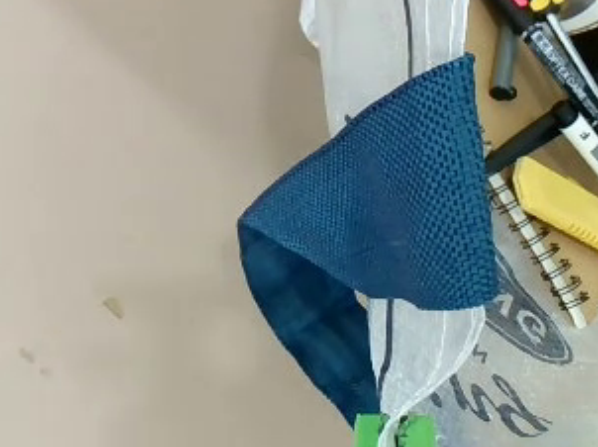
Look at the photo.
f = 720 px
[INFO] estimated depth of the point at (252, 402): 37.0cm
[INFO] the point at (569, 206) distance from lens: 27.9cm
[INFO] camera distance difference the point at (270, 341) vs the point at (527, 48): 7.5cm
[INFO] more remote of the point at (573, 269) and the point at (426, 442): the point at (573, 269)
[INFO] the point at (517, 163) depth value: 27.5cm
